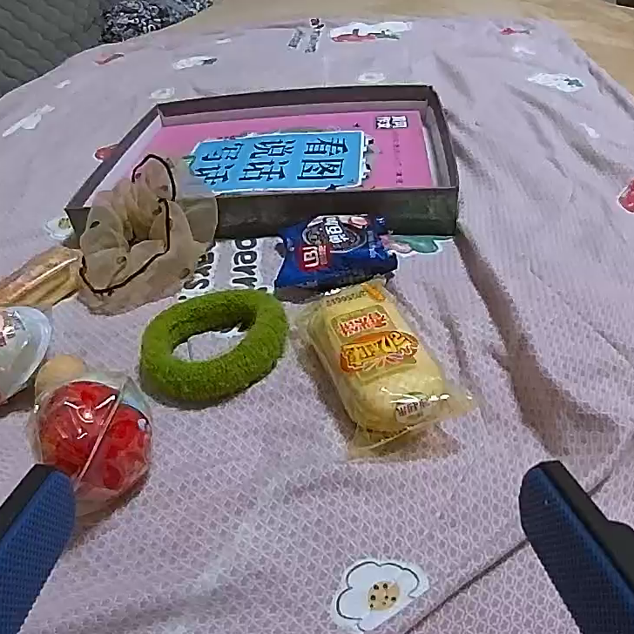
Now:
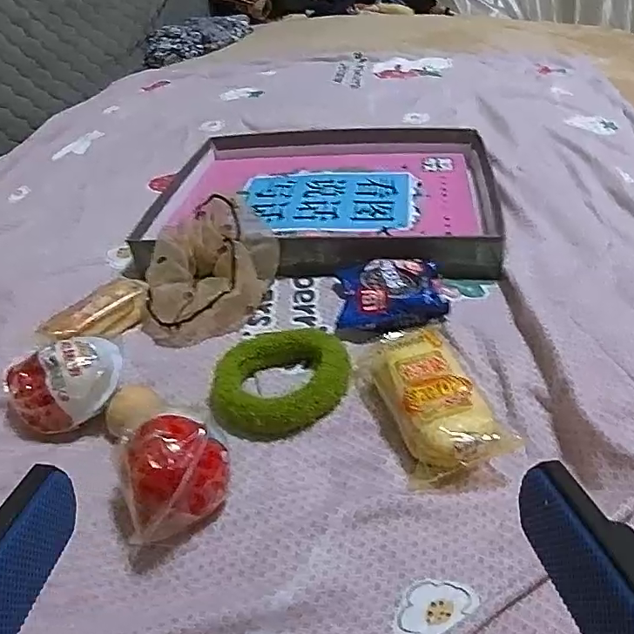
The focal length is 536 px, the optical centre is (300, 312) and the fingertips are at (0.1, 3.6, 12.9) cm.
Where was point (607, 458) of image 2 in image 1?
[572, 419]
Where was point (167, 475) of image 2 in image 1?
[77, 446]
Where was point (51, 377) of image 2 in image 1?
out of view
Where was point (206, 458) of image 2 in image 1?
[120, 427]
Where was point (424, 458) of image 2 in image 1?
[364, 422]
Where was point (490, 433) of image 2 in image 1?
[439, 393]
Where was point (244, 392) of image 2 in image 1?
[174, 357]
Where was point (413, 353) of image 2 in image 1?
[352, 308]
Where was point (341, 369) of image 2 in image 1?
[276, 329]
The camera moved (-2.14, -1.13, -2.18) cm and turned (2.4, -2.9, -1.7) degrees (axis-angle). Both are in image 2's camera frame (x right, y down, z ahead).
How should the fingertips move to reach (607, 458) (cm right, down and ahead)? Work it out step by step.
In image 1: (572, 419)
Lens distortion: too large to triangulate
Depth by eye ≈ 22.0 cm
Right of the camera ≈ 14.7 cm
Down from the camera ≈ 7.0 cm
Offset = (right, down, depth) − fingertips = (14.7, 7.0, 22.0) − (0.1, 3.6, 12.9) = (14.6, 3.4, 9.1) cm
Is that point where the fingertips would close? no
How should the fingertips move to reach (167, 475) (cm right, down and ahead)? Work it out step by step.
In image 1: (77, 446)
Lens distortion: too large to triangulate
Depth by eye ≈ 20.3 cm
Right of the camera ≈ -5.3 cm
Down from the camera ≈ 6.5 cm
Offset = (right, down, depth) − fingertips = (-5.3, 6.5, 20.3) − (0.1, 3.6, 12.9) = (-5.4, 2.9, 7.4) cm
Is that point where the fingertips would close? no
